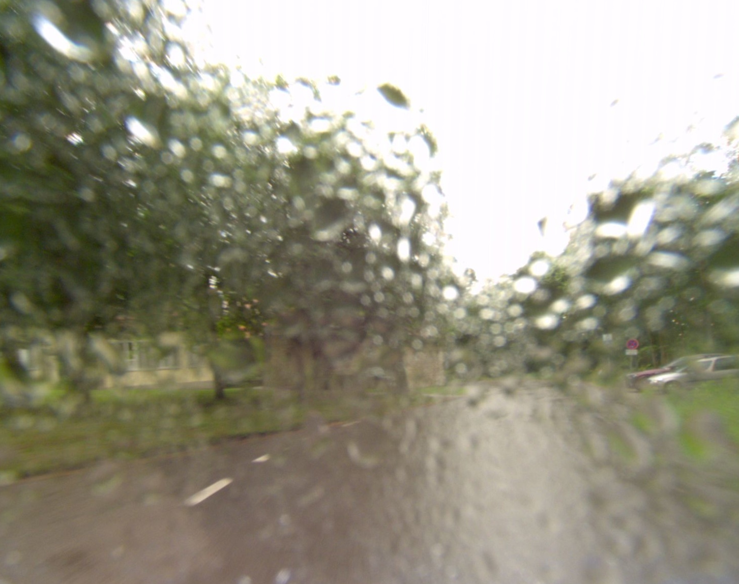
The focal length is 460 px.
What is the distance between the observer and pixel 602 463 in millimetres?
8534

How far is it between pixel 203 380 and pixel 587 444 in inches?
965

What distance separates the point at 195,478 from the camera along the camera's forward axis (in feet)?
24.1

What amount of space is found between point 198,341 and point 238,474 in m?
19.2

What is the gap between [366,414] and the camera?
17.6 meters

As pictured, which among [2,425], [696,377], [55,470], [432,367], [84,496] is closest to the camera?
[84,496]

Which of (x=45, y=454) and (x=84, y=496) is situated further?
(x=45, y=454)

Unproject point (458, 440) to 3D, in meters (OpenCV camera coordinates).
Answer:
(2.27, 3.81, 11.70)

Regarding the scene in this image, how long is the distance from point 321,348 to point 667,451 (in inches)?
923

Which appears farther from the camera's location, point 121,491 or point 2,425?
point 2,425

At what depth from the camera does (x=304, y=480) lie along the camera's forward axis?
23.2 ft

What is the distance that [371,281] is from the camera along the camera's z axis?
2278 centimetres

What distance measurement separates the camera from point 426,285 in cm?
2603

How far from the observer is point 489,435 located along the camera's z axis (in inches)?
478

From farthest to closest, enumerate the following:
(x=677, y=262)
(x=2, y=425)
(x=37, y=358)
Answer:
1. (x=677, y=262)
2. (x=37, y=358)
3. (x=2, y=425)

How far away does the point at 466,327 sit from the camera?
70.7 meters

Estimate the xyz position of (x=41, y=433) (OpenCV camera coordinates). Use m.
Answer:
(-7.24, 3.03, 9.16)

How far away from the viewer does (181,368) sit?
2883cm

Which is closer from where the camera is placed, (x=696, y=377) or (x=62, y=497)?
(x=62, y=497)

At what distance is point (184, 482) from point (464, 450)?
6.01 m

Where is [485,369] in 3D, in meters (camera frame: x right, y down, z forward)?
(19.01, 13.19, 78.58)

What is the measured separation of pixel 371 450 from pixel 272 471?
119 inches

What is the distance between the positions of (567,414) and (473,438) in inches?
280
